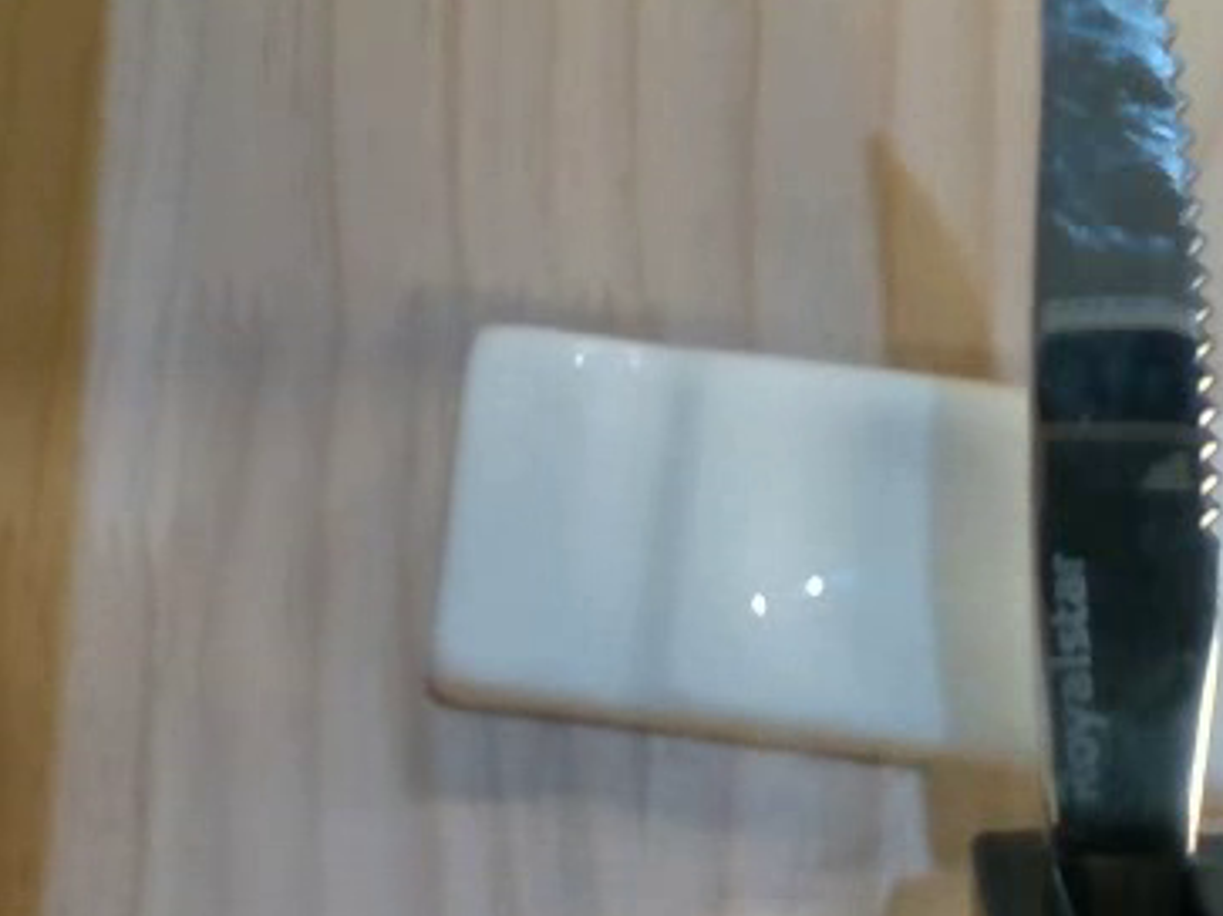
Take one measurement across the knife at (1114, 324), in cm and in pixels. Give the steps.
Physical span ≈ 1.3 cm
Edges: (1034, 326), (1203, 322)
Apparent span = √((1203 − 1034)² + (326 − 322)²) = 169 px
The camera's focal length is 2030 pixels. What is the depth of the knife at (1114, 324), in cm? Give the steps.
Distance = focal length × physical span ÷ apparent span = 2030 × 1.3 ÷ 169 = 15.6 cm
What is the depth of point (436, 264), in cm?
26.2
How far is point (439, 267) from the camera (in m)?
0.261
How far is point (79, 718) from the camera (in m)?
0.255
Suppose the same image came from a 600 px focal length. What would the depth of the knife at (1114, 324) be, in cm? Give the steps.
Distance = focal length × physical span ÷ apparent span = 600 × 1.3 ÷ 169 = 4.6 cm
